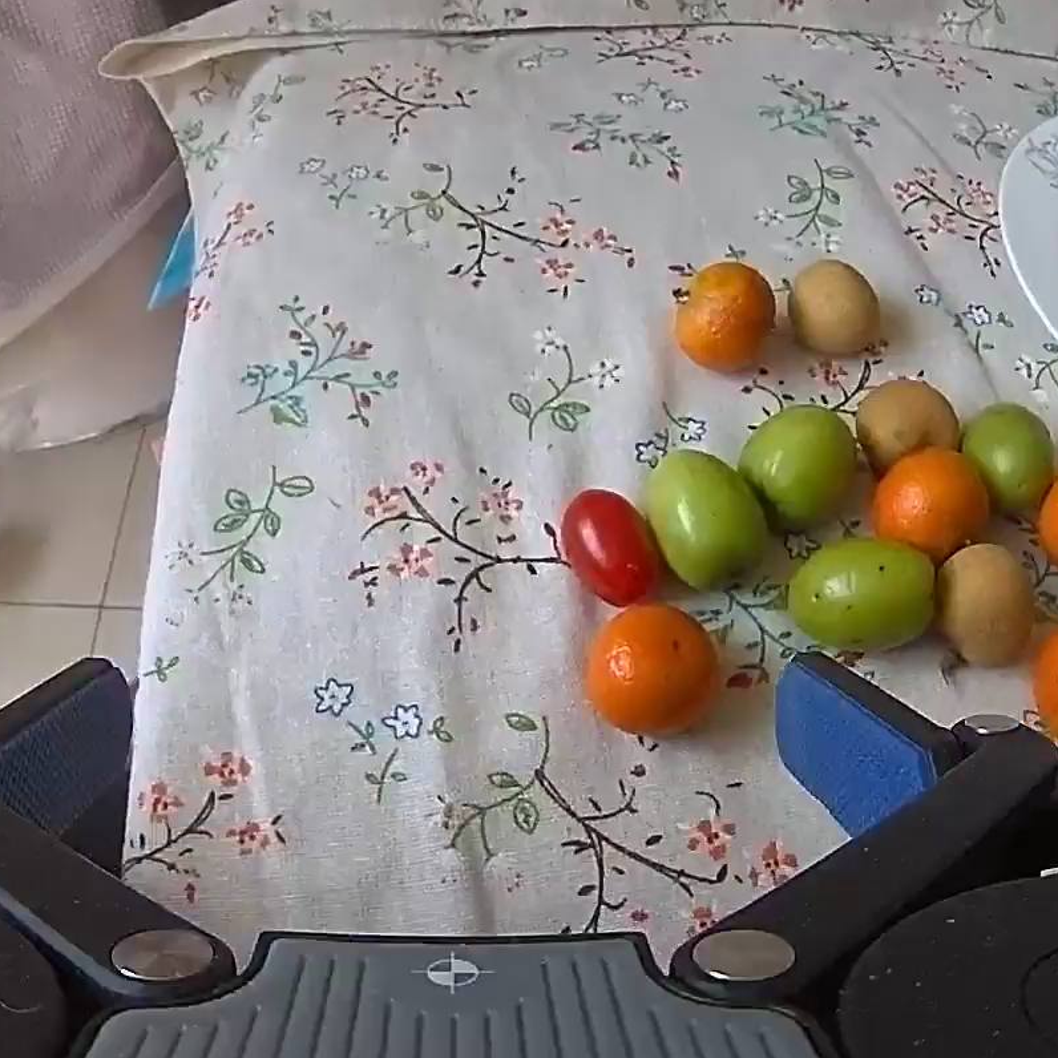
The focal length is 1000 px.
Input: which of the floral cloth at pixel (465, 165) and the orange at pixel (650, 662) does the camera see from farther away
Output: the floral cloth
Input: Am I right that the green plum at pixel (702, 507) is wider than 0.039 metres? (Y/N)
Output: N
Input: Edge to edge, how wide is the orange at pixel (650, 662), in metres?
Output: about 0.03 metres
